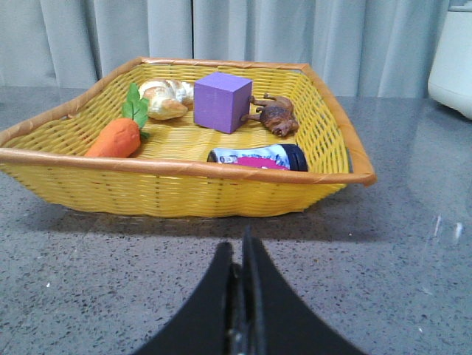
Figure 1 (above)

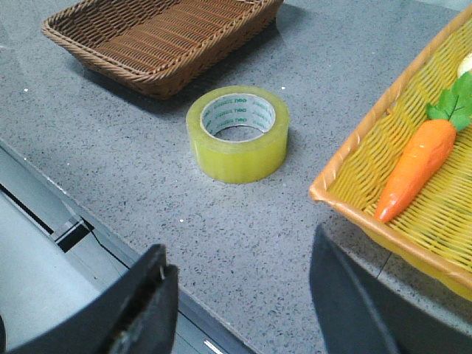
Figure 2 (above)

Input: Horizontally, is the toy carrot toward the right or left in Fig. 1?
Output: Left.
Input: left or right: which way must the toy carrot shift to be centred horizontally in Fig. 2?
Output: Left.
